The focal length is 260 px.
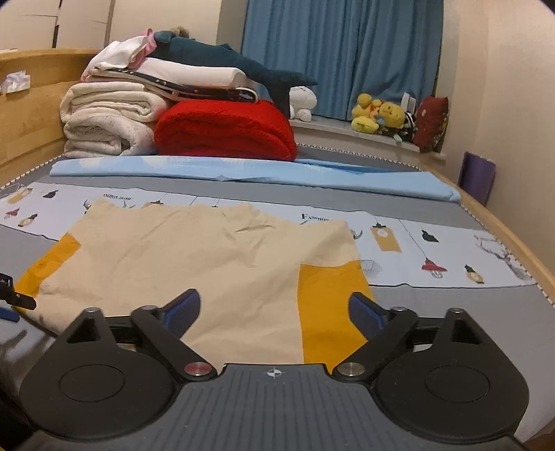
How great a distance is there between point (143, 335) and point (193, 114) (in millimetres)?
959

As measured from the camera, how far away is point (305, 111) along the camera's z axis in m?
1.366

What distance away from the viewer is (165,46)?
0.905 meters

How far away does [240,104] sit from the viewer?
3.071ft

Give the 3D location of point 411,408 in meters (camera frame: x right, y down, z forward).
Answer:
(0.028, 0.037, 0.040)

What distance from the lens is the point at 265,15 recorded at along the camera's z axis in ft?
5.105

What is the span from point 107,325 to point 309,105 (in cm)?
154.0

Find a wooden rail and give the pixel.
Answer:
(513, 239)

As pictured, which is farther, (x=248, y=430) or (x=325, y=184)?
(x=325, y=184)

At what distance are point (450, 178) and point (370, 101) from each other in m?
0.696

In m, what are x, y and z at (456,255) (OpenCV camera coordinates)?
(0.486, 0.058, 0.582)

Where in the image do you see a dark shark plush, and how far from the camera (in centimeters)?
(222,62), 95.2 centimeters

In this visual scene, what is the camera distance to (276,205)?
28.37 inches

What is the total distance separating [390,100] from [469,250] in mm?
1681

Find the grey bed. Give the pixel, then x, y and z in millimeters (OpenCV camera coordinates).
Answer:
(462,299), at (390, 139, 432)

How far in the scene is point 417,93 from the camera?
67.39 inches

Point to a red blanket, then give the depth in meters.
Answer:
[225,132], 0.908 meters

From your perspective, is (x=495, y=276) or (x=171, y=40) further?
(x=171, y=40)

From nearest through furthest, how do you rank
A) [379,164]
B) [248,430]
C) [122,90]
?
[248,430] < [122,90] < [379,164]

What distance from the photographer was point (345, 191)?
87.9 cm

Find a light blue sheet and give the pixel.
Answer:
(243,170)

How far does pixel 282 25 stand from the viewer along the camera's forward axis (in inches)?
62.94
